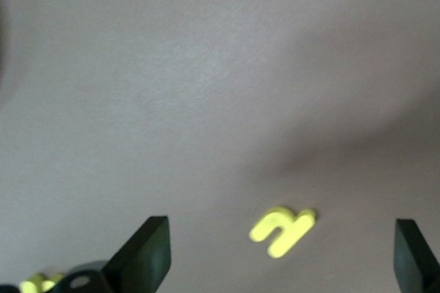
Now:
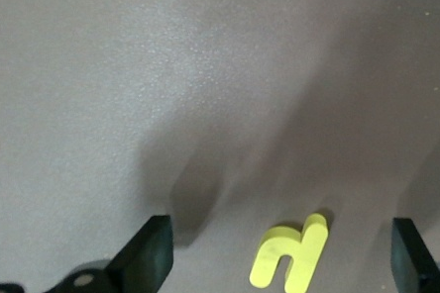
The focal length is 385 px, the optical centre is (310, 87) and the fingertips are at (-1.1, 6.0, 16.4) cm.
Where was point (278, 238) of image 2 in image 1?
[277, 213]
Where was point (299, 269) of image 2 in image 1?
[286, 238]
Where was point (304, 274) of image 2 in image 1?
[289, 242]
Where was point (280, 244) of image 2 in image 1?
[279, 218]
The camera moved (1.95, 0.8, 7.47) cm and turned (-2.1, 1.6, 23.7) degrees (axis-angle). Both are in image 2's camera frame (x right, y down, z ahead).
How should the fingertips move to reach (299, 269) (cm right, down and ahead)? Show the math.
Same point in image 1: (286, 238)
Lens distortion: small
Without the rotation = (286, 238) rotated by (2.1, -1.6, -23.7) degrees = (335, 221)
Shift in y = 221 - 269 = -48 px
Pixels from centre = 221 - 87 = 134 px
Depth = (focal length * move down - pixels from centre * move ahead) / shift = (385 * 0.8 - 134 * 7.47) / (-48) = (308 - 1000.98) / (-48) = -692.98 / (-48) = 14.4 cm
Right of the camera = (x - centre x) * depth / focal length = (299 - 310) * 14.4 / 385 = -0.4 cm
Down from the camera = (y - centre y) * depth / focal length = (269 - 87) * 14.4 / 385 = 6.8 cm
Offset = (right, down, depth) - fingertips = (-0.4, 6.8, 14.4) - (-1.1, 6.0, 16.4) = (0.7, 0.8, -2.0) cm
If I closed now, would that point be between the fingertips? yes
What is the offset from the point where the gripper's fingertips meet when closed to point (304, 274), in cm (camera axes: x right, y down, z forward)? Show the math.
Same point in image 1: (289, 242)
Lens distortion: small
Without the rotation = (289, 242) rotated by (2.1, -1.6, -23.7) degrees = (339, 224)
Shift in y = 224 - 274 = -50 px
Pixels from centre = 224 - 87 = 137 px
Depth = (focal length * move down - pixels from centre * move ahead) / shift = (385 * 0.8 - 137 * 7.47) / (-50) = (308 - 1023.39) / (-50) = -715.39 / (-50) = 14.3 cm
Right of the camera = (x - centre x) * depth / focal length = (304 - 310) * 14.3 / 385 = -0.2 cm
Down from the camera = (y - centre y) * depth / focal length = (274 - 87) * 14.3 / 385 = 6.9 cm
Offset = (right, down, depth) - fingertips = (-0.2, 6.9, 14.3) - (-1.1, 6.0, 16.4) = (0.9, 0.9, -2.1) cm
If I closed now, would that point be between the fingertips? yes
